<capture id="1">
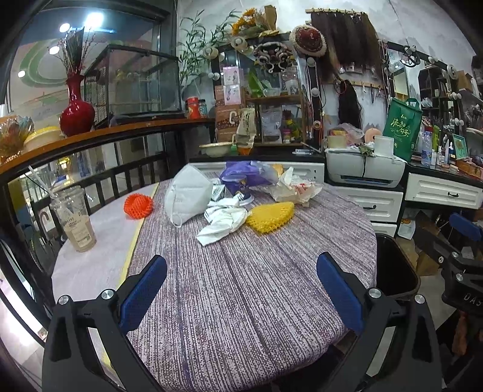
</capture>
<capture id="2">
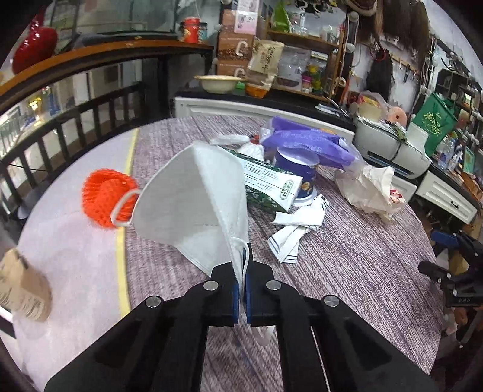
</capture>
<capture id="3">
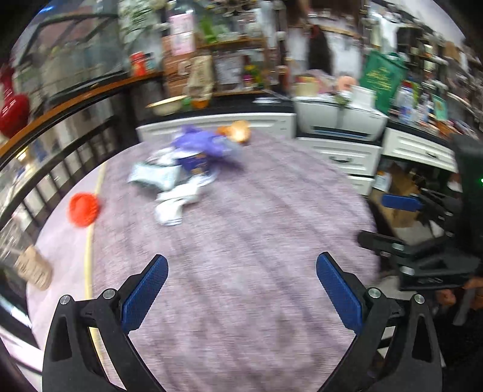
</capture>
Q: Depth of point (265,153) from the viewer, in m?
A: 0.421
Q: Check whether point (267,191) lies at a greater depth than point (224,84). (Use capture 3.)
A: No
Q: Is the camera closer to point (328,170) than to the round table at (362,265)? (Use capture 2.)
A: No
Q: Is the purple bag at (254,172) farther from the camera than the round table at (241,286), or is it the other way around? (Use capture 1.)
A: purple bag
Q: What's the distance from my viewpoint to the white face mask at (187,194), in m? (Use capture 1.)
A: 0.362
